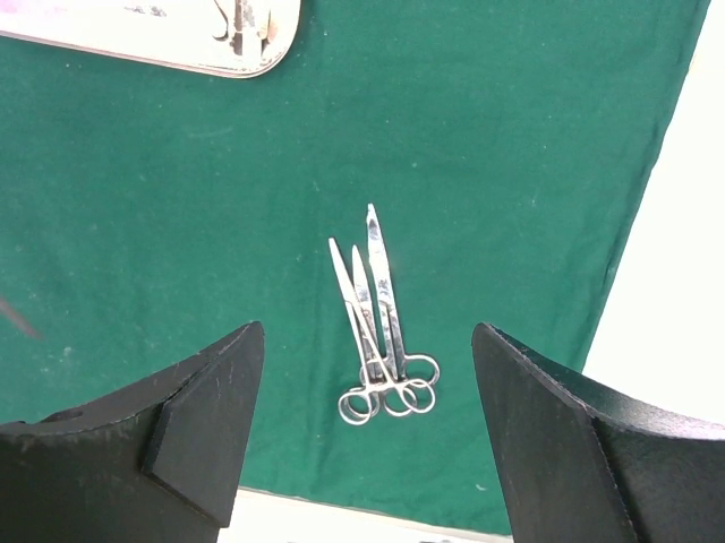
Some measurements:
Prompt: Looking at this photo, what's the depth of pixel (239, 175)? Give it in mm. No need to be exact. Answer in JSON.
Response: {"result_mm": 271}

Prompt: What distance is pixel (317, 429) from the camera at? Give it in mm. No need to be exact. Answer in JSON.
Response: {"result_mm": 343}

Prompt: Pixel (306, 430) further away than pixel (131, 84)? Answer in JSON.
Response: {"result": true}

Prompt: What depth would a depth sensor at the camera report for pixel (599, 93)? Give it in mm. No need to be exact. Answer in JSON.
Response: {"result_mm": 230}

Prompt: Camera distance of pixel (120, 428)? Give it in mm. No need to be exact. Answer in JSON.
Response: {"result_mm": 66}

